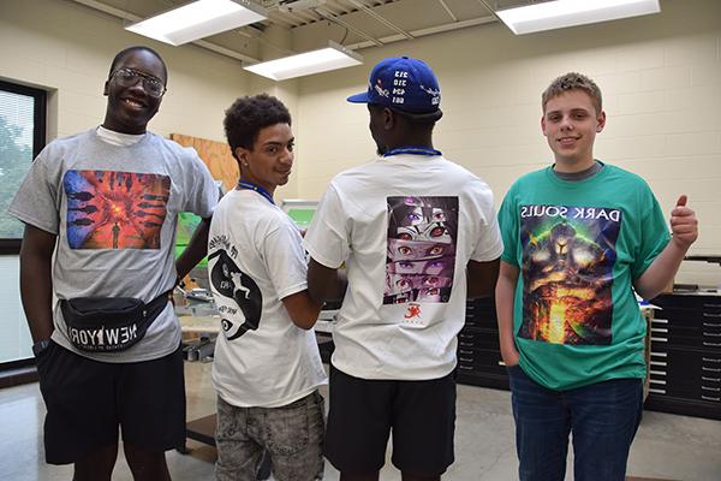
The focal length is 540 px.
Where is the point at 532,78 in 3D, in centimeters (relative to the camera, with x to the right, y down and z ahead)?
(161, -151, 502)

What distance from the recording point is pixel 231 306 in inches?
53.3

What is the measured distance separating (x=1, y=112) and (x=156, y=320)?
4029mm

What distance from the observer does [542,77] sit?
4977mm

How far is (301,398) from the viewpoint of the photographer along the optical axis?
1.33m

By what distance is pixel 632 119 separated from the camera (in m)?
4.59

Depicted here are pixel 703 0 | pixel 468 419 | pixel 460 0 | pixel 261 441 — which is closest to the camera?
pixel 261 441

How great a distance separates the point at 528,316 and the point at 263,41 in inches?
221

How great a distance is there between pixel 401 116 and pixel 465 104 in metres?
4.45

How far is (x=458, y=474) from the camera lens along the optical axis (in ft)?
9.06

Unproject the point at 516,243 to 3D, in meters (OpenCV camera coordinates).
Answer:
(0.45, 0.01, 1.55)

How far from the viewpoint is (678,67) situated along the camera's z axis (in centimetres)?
441

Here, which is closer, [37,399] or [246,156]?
[246,156]

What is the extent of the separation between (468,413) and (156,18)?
12.5ft

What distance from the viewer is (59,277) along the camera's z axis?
1.45 meters

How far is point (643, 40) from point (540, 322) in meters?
4.11

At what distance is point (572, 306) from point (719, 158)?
148 inches

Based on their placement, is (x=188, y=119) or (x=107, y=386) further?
(x=188, y=119)

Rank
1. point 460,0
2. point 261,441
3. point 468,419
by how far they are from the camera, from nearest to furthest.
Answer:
point 261,441
point 468,419
point 460,0

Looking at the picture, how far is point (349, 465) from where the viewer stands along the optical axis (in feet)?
3.86

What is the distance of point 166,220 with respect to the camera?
5.08ft

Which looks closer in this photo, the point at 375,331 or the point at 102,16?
the point at 375,331

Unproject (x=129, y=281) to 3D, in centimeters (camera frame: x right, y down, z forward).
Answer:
(-62, 11, 145)
